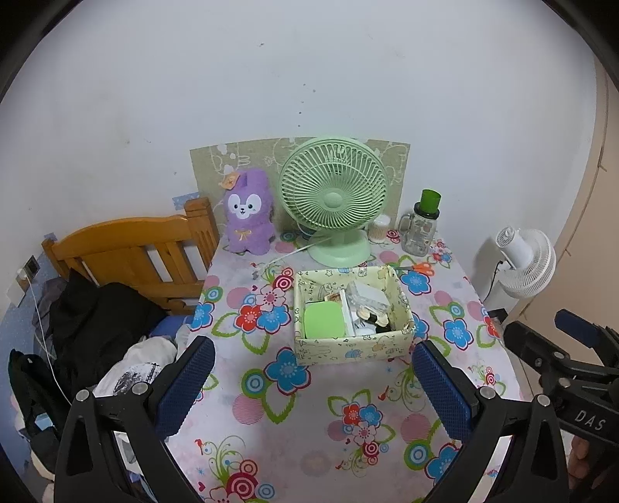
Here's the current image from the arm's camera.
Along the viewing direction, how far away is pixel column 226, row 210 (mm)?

586 millimetres.

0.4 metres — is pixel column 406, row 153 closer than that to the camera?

No.

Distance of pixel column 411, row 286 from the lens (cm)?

55.2 centimetres.

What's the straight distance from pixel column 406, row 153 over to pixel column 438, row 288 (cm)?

37.8 centimetres.

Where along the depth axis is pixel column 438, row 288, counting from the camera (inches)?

21.3 inches.

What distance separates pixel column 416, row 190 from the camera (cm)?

64.7 centimetres.

